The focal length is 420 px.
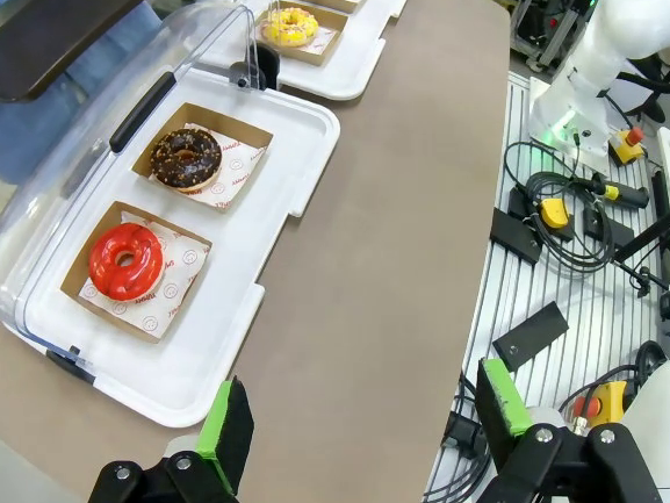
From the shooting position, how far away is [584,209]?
2.568 ft

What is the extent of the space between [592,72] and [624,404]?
641mm

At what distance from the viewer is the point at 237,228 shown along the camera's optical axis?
1.634 feet

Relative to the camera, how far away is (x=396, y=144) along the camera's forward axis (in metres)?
0.596

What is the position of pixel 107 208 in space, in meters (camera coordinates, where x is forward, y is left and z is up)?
(0.483, 0.291, 0.056)

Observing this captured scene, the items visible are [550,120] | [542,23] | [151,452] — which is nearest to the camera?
[151,452]

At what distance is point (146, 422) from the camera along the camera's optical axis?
0.395 meters

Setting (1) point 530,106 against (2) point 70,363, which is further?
(1) point 530,106

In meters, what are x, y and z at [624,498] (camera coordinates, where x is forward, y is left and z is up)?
(0.063, -0.062, -0.052)

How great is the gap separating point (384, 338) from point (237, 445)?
363 mm

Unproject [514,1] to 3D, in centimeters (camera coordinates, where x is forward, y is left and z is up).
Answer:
(218.2, -115.7, 159.0)

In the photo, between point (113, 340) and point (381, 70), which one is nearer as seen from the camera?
point (113, 340)

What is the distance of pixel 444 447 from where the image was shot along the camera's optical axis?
535 mm

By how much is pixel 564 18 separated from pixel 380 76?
1.990 m

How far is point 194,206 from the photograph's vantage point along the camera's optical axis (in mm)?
501

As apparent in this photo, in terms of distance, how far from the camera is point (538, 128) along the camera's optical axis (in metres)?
0.865

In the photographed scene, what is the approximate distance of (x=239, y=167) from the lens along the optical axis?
533mm

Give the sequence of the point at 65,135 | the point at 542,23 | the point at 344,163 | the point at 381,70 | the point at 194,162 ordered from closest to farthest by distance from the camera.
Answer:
1. the point at 65,135
2. the point at 194,162
3. the point at 344,163
4. the point at 381,70
5. the point at 542,23

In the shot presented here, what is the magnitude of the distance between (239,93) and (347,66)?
0.190m

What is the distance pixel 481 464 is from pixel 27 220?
2.018 feet

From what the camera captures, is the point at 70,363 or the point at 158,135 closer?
the point at 70,363

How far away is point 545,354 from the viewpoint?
641 millimetres

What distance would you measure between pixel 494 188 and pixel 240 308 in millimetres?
400
